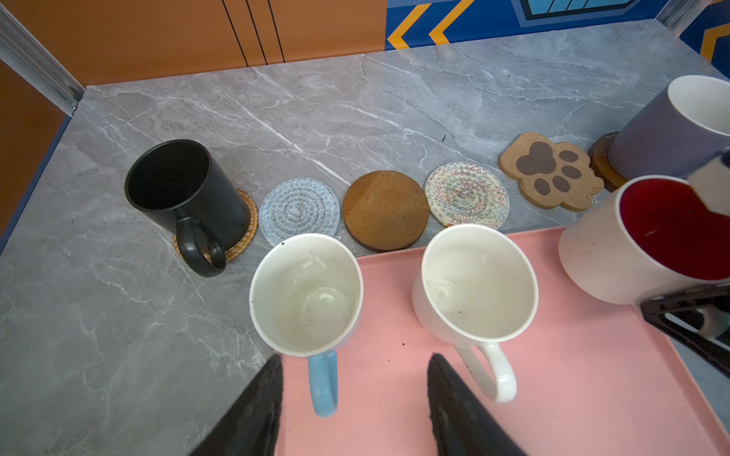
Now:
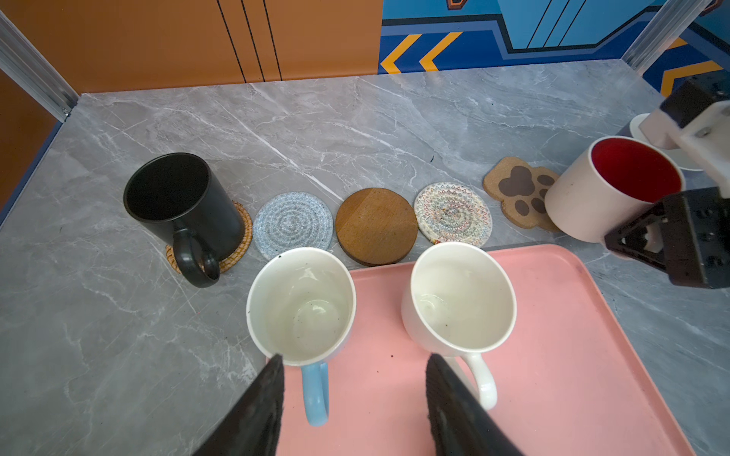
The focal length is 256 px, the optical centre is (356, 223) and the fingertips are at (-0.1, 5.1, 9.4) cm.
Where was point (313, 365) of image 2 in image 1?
[320, 355]
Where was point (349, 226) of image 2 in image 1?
[356, 211]
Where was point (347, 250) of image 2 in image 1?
[355, 237]
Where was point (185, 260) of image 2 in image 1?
[189, 250]
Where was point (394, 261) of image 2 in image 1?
[405, 246]
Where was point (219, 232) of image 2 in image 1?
[224, 220]
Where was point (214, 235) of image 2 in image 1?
[219, 224]
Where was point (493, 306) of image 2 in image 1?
[512, 292]
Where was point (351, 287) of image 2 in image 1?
[358, 275]
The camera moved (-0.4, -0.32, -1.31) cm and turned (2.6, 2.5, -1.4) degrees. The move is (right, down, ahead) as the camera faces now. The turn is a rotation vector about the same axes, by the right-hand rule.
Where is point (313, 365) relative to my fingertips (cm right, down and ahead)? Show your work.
Same point in image 1: (320, 355)
Lens distortion: small
Corrected for the turn = (320, 355) rotated by (-2.6, -2.5, 1.4) degrees = (304, 370)
Disparity in x = 304 − 313 = -9 px, too small to triangulate
Depth ≈ 18.1 cm
Right of the camera ≈ -3.0 cm
Down from the camera ≈ 9.4 cm
Offset = (right, down, depth) − fingertips = (-3.0, 9.4, 18.1) − (-0.1, 5.1, 9.4) = (-2.9, 4.3, 8.7) cm
Is that point where the fingertips would close? no
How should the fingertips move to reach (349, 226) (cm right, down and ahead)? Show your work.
Same point in image 1: (356, 211)
Lens distortion: small
Corrected for the turn = (356, 211) rotated by (-2.6, -2.5, 1.4) degrees = (345, 222)
Disparity in x = 345 − 349 = -4 px, too small to triangulate
Depth ≈ 33.6 cm
Right of the camera = (x − centre x) × depth ÷ focal length = (349 − 356) × 33.6 ÷ 256 = -0.9 cm
Down from the camera = (y − centre y) × depth ÷ focal length = (226 − 223) × 33.6 ÷ 256 = 0.4 cm
Offset = (right, down, depth) − fingertips = (-0.9, 0.4, 33.6) − (-0.1, 5.1, 9.4) = (-0.8, -4.7, 24.2) cm
Is that point where the fingertips would close? no
